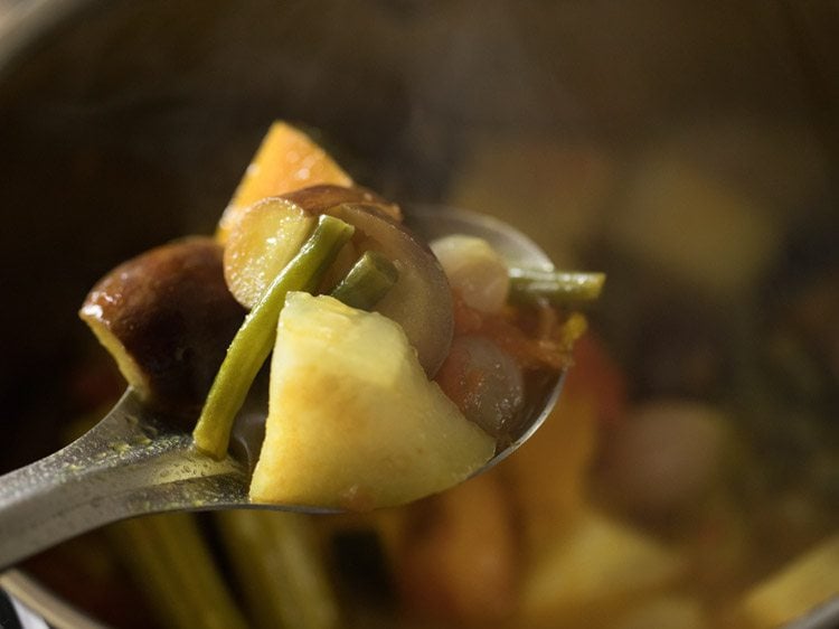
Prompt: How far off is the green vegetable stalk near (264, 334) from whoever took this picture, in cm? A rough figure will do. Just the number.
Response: 36

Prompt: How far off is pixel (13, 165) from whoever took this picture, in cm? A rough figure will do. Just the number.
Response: 50

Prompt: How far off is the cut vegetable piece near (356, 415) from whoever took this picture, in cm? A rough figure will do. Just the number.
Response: 34

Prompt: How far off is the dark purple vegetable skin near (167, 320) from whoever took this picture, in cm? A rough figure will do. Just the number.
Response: 39

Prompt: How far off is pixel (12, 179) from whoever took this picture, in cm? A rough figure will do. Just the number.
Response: 50

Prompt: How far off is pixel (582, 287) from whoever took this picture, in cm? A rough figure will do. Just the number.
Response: 41

